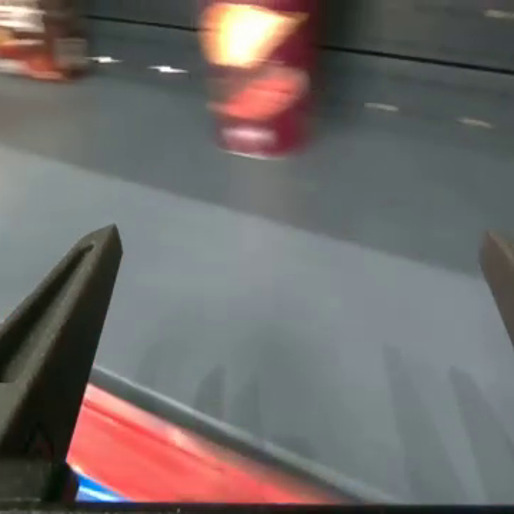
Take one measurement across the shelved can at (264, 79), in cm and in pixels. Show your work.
True span ≈ 7.5 cm
Edges: (210, 79), (310, 79)
Span in pixels = 310 − 210 = 100 px
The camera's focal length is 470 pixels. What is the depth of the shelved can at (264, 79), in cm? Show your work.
Depth = focal length × true span / span in pixels = 470 × 7.5 / 100 = 35.2 cm
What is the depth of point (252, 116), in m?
0.350
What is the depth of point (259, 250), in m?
0.286
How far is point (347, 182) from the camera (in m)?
0.343
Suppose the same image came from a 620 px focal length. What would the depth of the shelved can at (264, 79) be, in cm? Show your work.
Depth = focal length × true span / span in pixels = 620 × 7.5 / 100 = 46.5 cm
